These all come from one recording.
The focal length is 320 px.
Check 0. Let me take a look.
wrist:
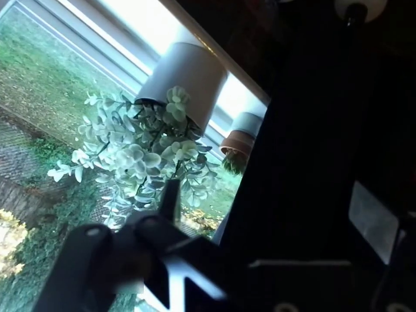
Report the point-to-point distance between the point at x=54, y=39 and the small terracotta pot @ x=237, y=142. 29.5 cm
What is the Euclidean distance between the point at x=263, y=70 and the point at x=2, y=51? 35.5 cm
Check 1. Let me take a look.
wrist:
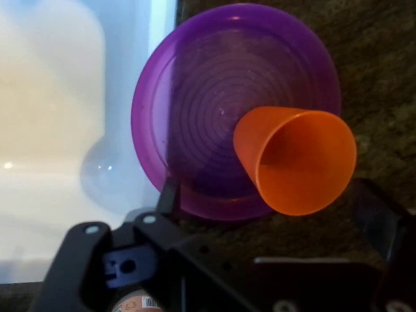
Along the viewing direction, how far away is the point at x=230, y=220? 30.1 cm
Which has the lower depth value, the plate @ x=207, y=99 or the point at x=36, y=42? the plate @ x=207, y=99
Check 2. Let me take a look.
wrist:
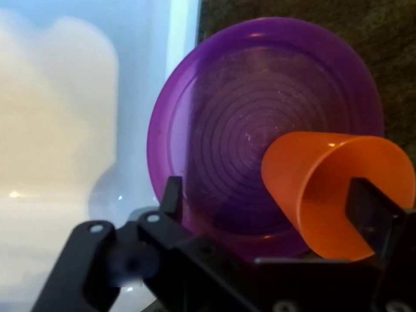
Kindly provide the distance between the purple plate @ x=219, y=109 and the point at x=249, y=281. 18.4 cm
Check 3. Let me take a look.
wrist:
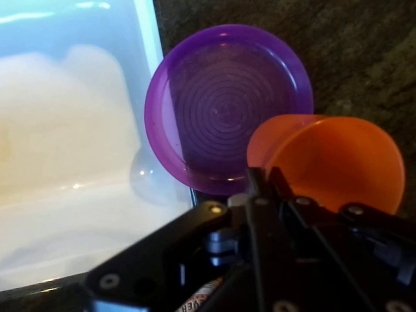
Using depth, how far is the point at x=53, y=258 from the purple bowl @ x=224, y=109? 35.3 cm
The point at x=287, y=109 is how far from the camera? 37.1 cm
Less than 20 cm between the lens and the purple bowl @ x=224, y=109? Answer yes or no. no
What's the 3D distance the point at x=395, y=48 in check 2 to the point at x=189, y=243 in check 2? 26.5 cm
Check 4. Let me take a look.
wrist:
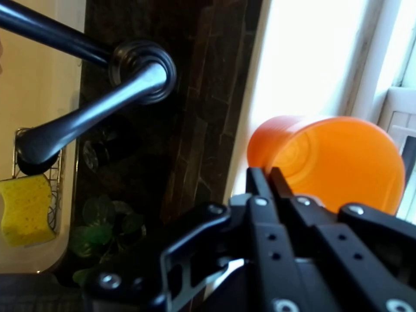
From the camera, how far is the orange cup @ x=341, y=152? 20.2 cm
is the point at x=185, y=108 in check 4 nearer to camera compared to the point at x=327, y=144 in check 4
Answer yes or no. no
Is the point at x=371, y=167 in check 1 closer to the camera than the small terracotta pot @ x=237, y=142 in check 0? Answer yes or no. yes
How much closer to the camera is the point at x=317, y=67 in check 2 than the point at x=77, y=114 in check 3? 30.3 cm
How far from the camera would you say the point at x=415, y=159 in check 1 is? 35.7 cm
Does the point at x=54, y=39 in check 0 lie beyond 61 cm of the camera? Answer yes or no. no
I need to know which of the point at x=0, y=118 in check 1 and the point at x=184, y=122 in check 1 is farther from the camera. the point at x=0, y=118 in check 1
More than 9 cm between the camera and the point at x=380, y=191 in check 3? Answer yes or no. yes
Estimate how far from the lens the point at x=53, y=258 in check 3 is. 48.5 cm
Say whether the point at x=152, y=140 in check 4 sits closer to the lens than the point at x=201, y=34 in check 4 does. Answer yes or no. no
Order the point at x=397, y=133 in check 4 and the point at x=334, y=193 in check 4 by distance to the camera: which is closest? the point at x=334, y=193 in check 4
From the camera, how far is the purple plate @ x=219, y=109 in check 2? 24.8 cm
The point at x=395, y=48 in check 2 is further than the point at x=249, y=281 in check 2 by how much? 19.1 cm
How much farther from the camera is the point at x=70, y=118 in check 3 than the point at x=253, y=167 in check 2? 29.4 cm
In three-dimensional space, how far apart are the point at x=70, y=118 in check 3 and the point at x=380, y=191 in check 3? 51.0 cm
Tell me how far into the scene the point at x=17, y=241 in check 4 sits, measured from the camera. 52.7 cm
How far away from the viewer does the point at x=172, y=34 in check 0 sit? 39.6 cm
